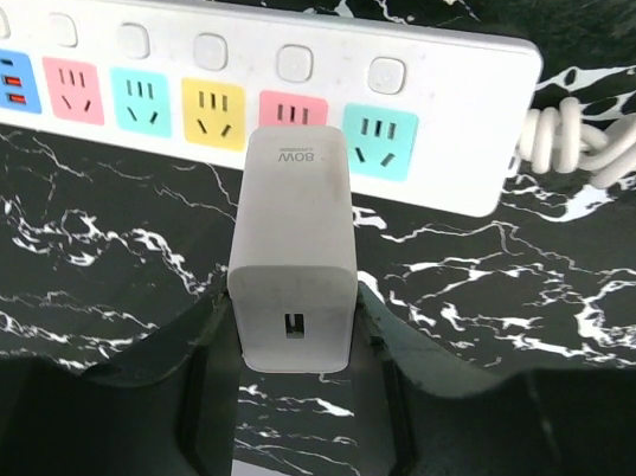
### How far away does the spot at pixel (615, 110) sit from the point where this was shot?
The camera sees the spot at pixel (615, 110) at a depth of 8.4 inches.

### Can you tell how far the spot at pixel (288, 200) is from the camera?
The picture puts the spot at pixel (288, 200) at a depth of 4.7 inches.

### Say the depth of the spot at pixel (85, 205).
From where the picture was taken, the spot at pixel (85, 205) is about 12.9 inches away.

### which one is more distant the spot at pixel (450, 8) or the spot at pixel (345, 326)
Given the spot at pixel (450, 8) and the spot at pixel (345, 326), the farther one from the lens is the spot at pixel (450, 8).

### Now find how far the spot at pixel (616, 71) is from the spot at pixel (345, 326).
From the spot at pixel (345, 326) to the spot at pixel (616, 71) it is 7.0 inches.

